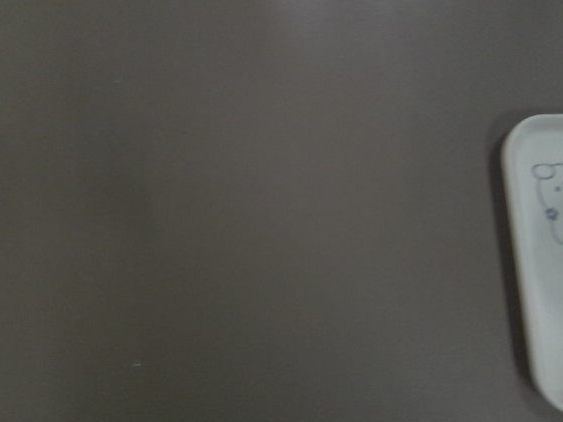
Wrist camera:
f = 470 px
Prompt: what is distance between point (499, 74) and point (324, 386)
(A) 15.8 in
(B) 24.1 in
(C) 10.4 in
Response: C

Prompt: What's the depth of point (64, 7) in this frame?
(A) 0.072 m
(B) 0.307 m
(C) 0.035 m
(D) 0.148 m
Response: B

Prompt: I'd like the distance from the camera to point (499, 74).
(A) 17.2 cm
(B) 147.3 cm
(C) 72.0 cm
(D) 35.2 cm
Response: D

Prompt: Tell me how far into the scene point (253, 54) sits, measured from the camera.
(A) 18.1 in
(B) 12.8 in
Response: B

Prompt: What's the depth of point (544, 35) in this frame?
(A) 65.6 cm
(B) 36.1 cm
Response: B

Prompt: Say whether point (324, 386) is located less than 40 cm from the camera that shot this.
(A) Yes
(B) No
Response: A

